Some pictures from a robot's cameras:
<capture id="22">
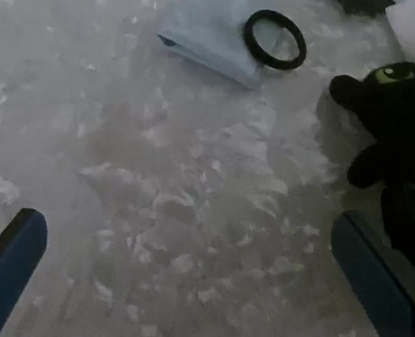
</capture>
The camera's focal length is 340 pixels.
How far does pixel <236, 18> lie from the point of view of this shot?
214 millimeters
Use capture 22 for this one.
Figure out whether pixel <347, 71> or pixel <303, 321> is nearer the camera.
pixel <303, 321>
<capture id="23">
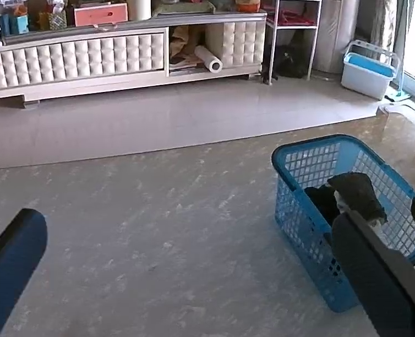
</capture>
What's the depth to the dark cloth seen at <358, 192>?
416 millimeters
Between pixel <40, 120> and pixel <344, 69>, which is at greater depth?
pixel <344, 69>
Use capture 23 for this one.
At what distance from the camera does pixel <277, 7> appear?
1631 millimeters
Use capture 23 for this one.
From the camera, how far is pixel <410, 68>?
1912 millimeters
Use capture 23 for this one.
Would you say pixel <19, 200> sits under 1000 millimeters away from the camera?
yes
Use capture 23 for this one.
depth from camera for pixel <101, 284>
436 millimeters
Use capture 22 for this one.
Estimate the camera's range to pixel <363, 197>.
196 millimeters
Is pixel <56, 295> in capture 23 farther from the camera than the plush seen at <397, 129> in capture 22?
yes
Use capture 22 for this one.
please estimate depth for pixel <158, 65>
196 millimeters
